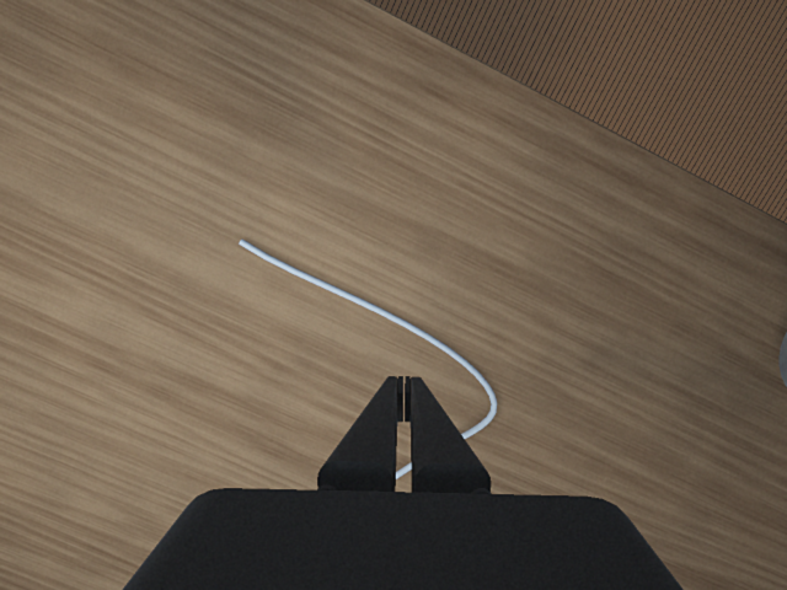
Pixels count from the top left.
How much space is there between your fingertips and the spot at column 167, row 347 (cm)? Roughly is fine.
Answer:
20 cm.
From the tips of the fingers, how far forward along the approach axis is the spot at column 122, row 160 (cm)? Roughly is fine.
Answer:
10 cm.
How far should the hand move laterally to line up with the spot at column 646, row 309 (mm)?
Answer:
Right: 176 mm.
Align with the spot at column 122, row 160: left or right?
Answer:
Left.
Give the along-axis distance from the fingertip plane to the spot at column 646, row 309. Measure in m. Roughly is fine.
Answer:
0.10 m.
